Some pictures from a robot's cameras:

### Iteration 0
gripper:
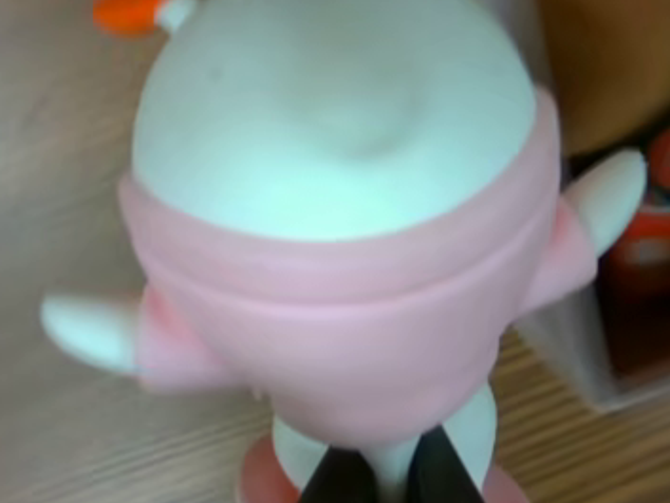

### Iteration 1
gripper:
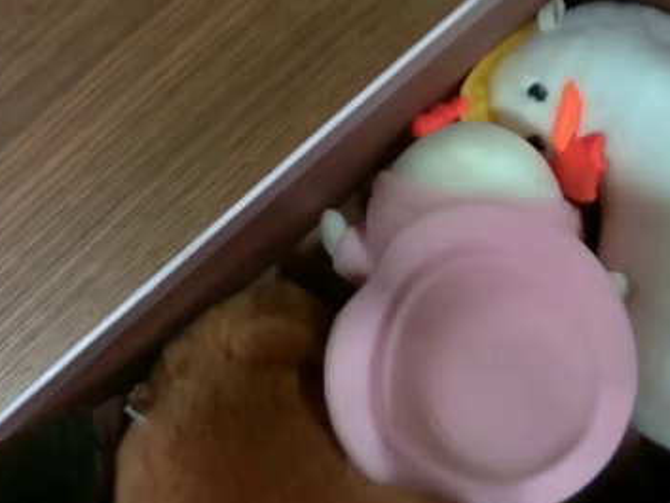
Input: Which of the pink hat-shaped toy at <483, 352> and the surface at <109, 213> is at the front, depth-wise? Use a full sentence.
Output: Between the pink hat-shaped toy at <483, 352> and the surface at <109, 213>, the lens is nearest to the pink hat-shaped toy at <483, 352>.
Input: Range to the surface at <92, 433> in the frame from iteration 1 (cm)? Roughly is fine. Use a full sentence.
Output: The camera is separated from the surface at <92, 433> in the frame from iteration 1 by 10 cm.
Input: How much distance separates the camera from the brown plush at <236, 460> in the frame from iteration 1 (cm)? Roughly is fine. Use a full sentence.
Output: The distance between the lens and the brown plush at <236, 460> in the frame from iteration 1 is 13 cm.
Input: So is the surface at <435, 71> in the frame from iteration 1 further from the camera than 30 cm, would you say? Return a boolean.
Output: False
